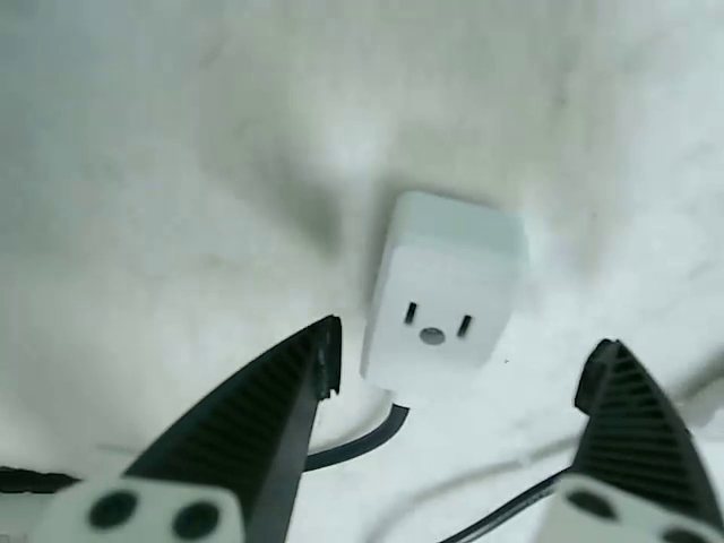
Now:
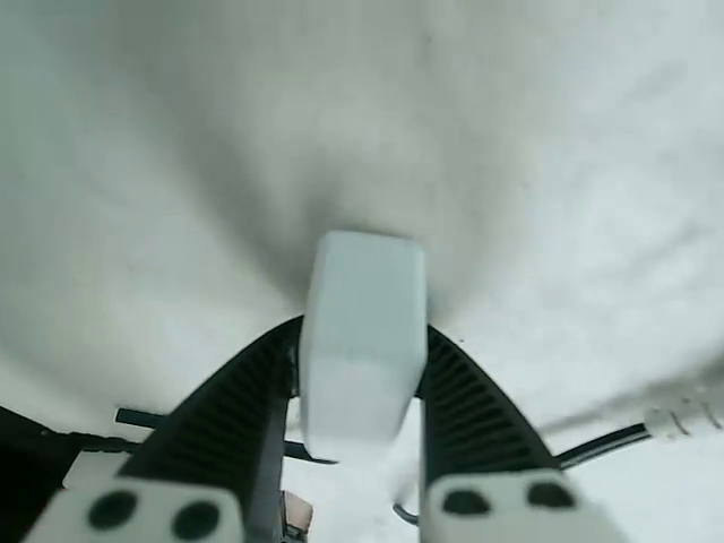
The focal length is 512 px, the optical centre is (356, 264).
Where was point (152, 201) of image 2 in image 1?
[266, 191]
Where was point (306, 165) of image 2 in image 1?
[423, 172]
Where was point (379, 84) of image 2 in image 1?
[505, 115]
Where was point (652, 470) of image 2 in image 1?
hidden
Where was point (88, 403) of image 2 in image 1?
[52, 425]
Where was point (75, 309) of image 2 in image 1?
[111, 301]
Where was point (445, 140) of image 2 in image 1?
[538, 164]
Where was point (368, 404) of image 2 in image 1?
[437, 381]
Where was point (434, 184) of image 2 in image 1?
[519, 198]
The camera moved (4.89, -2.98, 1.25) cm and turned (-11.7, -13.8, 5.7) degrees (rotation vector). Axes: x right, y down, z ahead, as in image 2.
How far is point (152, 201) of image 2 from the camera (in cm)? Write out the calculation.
In image 1: (266, 191)
Lens distortion: small
With the camera's turn undone = (266, 191) rotated by (11.7, 13.8, -5.7) degrees = (377, 85)
Disparity in x = 377 - 152 = 225 px
Pixels from centre = 377 - 356 = 21 px
Depth = (focal length * move right - pixels from centre * move ahead) / disparity = (512 * 4.89 - 21 * 1.25) / 225 = (2503.68 - 26.25) / 225 = 2477.43 / 225 = 11.0 cm
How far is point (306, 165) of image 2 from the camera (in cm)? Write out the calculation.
In image 1: (423, 172)
Lens distortion: small
With the camera's turn undone = (423, 172) rotated by (11.7, 13.8, -5.7) degrees = (548, 34)
Disparity in x = 548 - 306 = 242 px
Pixels from centre = 548 - 356 = 192 px
Depth = (focal length * move right - pixels from centre * move ahead) / disparity = (512 * 4.89 - 192 * 1.25) / 242 = (2503.68 - 240) / 242 = 2263.68 / 242 = 9.4 cm
